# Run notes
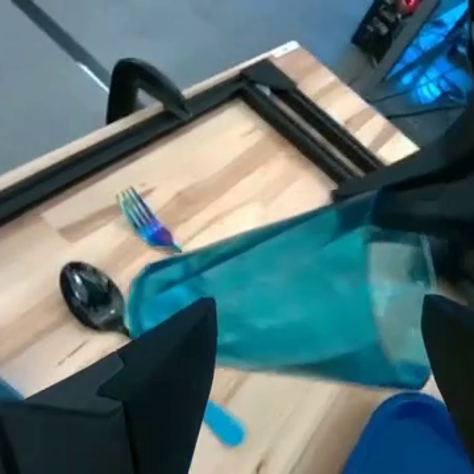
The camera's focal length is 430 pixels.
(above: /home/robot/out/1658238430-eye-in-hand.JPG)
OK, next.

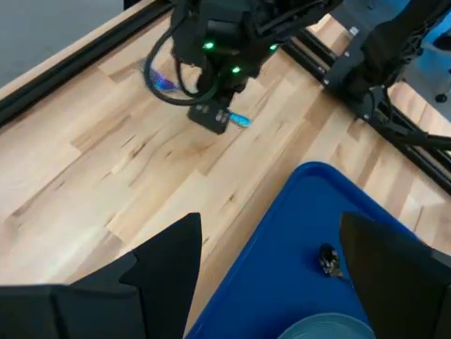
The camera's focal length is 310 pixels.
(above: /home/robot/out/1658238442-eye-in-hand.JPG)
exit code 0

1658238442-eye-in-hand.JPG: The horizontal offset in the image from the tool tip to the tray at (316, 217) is 11.4 cm right.
